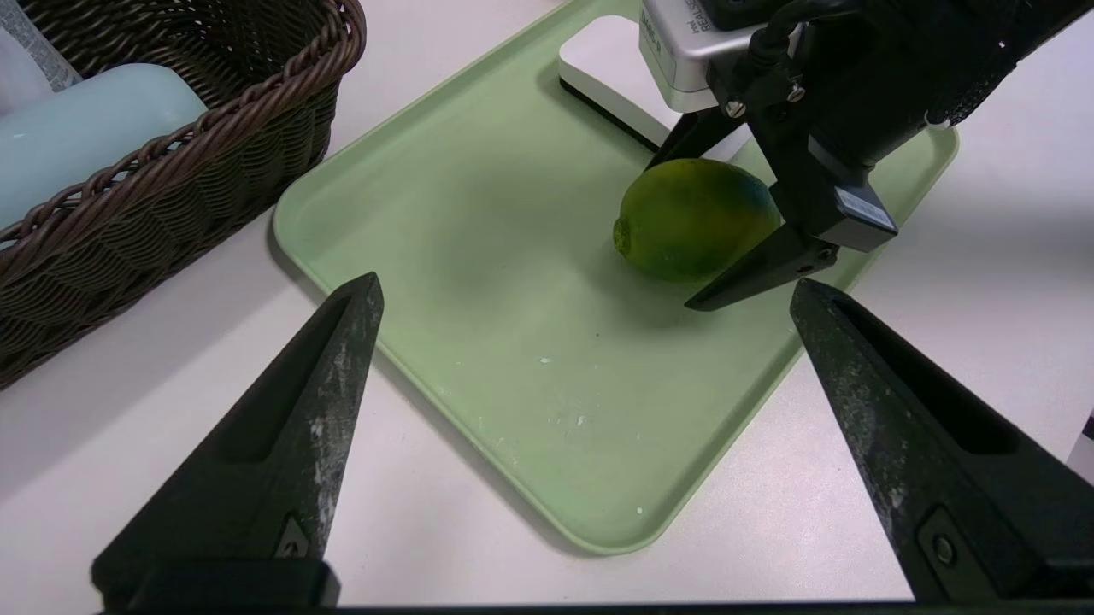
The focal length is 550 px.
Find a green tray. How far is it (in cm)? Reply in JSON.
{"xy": [602, 387], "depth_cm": 28.6}
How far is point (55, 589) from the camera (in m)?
0.23
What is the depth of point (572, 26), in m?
0.39
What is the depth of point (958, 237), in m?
0.34
